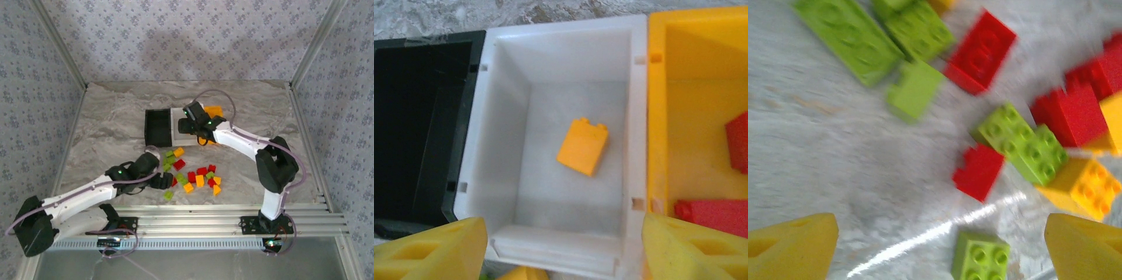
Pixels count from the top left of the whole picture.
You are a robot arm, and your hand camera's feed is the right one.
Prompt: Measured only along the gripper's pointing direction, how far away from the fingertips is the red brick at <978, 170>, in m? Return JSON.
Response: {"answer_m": 0.050}

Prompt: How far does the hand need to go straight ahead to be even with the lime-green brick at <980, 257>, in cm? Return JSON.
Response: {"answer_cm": 3.3}

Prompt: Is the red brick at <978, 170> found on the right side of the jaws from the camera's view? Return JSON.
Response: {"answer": true}

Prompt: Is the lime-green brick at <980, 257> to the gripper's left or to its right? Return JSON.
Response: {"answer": "right"}

